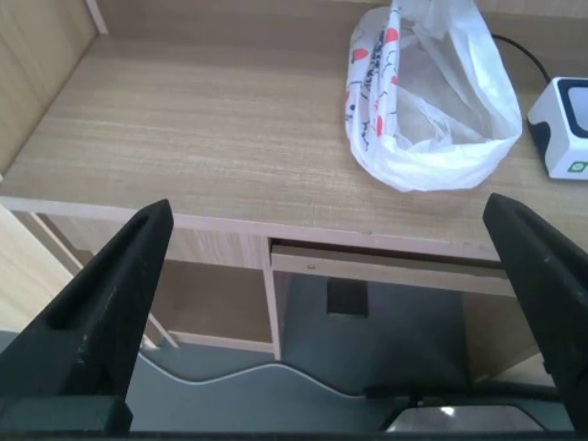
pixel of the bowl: can't see any bowl
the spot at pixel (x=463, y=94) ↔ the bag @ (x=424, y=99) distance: 5 centimetres
